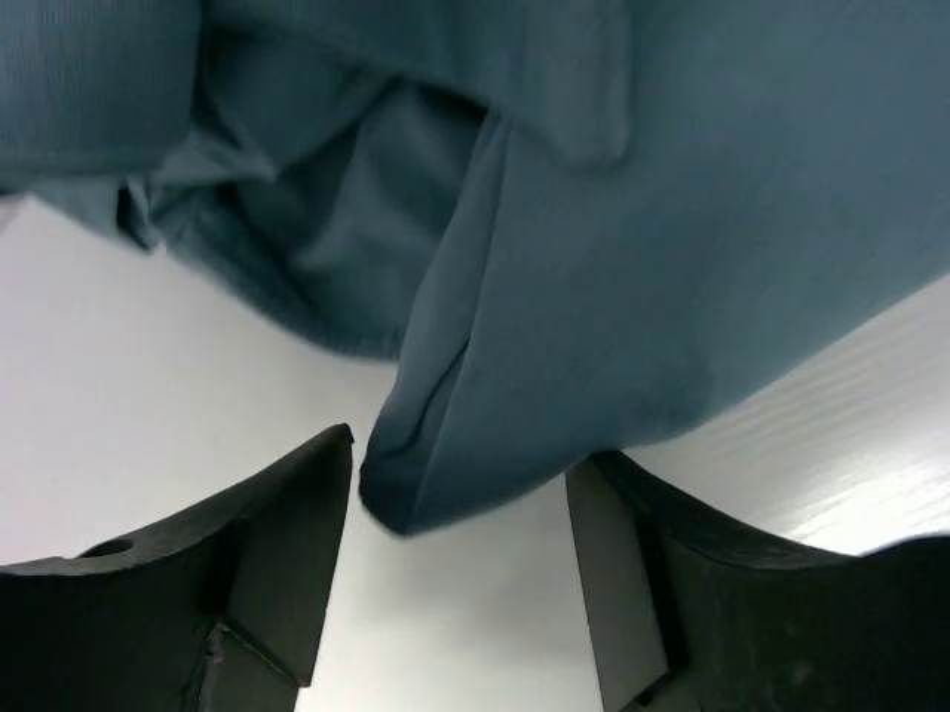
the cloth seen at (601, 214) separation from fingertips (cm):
6.4
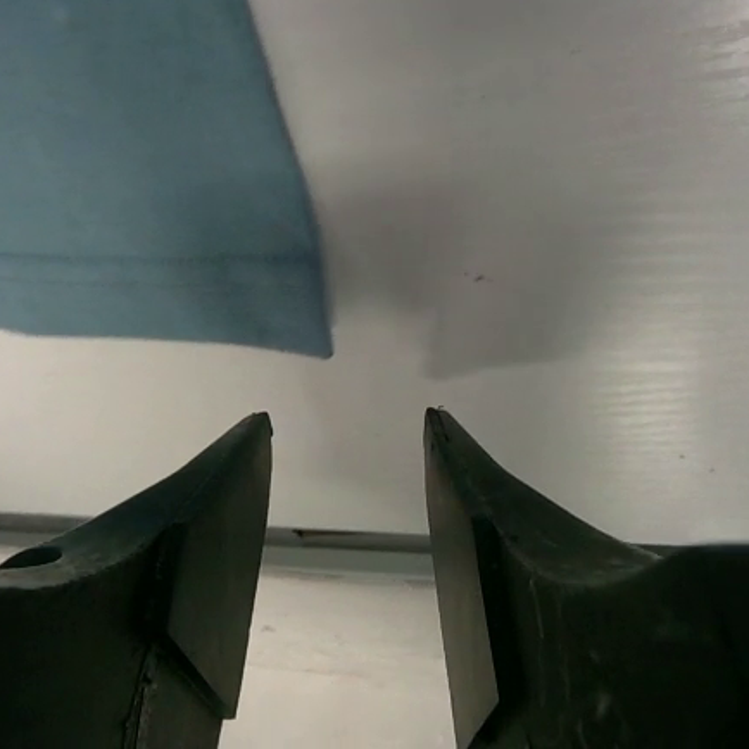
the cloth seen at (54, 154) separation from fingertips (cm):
8.2
